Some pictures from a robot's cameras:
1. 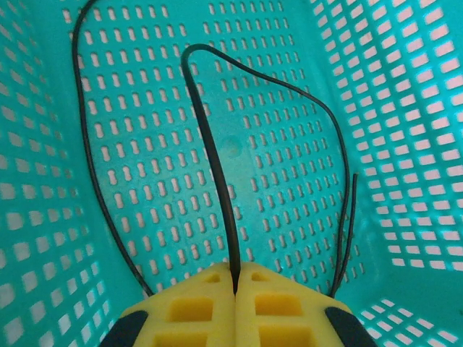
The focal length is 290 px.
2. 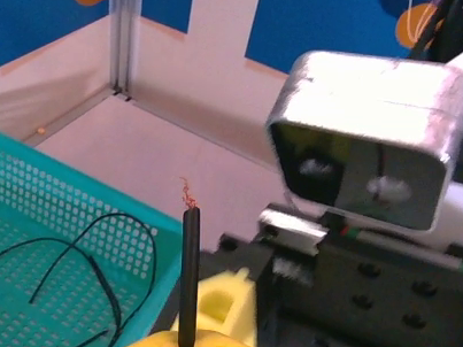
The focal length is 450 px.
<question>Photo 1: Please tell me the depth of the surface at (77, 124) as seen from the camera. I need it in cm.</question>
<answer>17.1</answer>
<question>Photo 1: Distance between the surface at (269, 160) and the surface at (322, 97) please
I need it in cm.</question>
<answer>7.5</answer>
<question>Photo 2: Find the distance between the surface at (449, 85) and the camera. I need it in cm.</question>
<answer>10.0</answer>
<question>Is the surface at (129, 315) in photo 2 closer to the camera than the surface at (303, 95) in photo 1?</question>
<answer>No.</answer>
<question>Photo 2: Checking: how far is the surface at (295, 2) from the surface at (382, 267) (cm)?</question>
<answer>60.6</answer>
